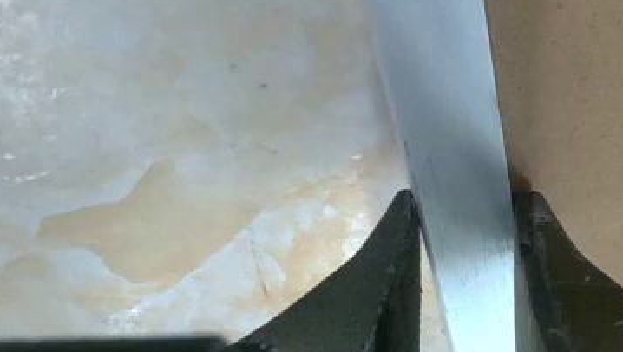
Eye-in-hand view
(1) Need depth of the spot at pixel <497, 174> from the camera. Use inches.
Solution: Approx. 5.5 in.
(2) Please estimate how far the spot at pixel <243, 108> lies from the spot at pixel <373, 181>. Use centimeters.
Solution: Approx. 3.3 cm.
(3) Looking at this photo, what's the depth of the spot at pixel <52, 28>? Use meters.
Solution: Approx. 0.138 m.
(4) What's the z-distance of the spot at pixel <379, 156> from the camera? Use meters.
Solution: Approx. 0.160 m.
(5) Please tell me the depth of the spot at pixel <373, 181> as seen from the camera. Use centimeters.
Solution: Approx. 16.4 cm.
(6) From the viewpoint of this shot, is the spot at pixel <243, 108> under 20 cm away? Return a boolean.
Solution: True
